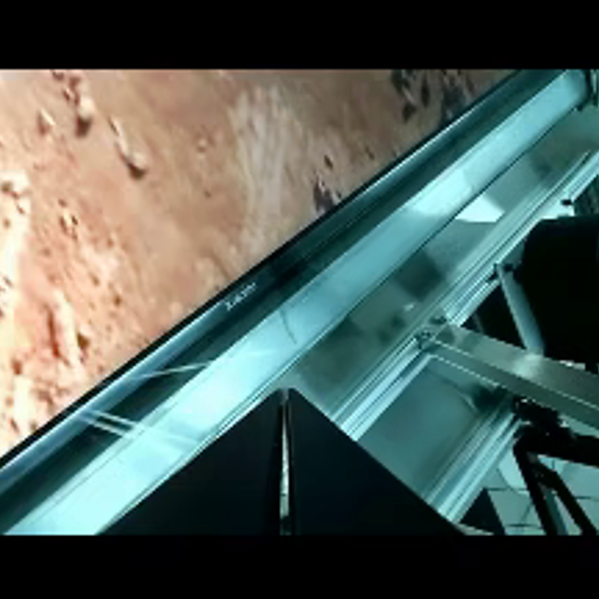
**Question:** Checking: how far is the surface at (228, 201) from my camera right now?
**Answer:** 44.8 cm

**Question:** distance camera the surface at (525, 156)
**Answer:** 67.2 cm

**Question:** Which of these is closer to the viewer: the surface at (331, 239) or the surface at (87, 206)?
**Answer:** the surface at (87, 206)

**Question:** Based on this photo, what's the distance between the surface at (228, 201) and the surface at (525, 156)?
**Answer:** 36.1 cm

